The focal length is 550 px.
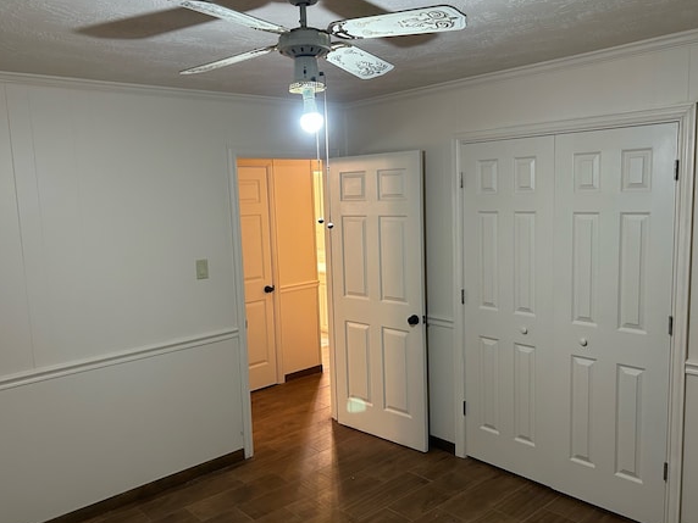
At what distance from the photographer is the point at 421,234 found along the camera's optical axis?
3489 millimetres

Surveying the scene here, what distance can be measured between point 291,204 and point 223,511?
2.71 metres

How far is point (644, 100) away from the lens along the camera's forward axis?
2597 millimetres

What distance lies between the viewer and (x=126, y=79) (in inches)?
113

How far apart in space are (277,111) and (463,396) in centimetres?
222

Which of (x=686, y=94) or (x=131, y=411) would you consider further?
(x=131, y=411)

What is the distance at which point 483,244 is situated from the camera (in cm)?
331

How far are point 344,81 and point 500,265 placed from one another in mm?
1394

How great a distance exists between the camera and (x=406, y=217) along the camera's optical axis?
3526 millimetres

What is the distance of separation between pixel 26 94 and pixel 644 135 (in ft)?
9.79

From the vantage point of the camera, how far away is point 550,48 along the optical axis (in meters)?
2.56

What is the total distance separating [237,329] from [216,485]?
948 millimetres

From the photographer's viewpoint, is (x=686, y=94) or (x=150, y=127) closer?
(x=686, y=94)

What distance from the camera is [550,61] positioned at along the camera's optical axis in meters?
2.83

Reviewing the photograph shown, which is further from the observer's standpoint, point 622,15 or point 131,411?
point 131,411

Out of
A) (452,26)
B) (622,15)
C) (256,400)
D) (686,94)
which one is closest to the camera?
(452,26)

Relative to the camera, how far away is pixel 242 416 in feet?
12.0

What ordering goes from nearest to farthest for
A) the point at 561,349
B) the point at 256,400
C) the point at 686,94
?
the point at 686,94
the point at 561,349
the point at 256,400

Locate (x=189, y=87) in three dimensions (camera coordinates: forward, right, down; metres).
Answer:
(3.14, -0.91, -1.00)

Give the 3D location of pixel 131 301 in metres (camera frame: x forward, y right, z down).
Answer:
(3.12, -1.23, 0.23)

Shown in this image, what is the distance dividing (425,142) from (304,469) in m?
2.21

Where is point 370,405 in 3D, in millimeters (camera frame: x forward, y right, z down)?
(3939, 150, 1019)

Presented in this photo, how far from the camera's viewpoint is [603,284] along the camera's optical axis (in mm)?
2832
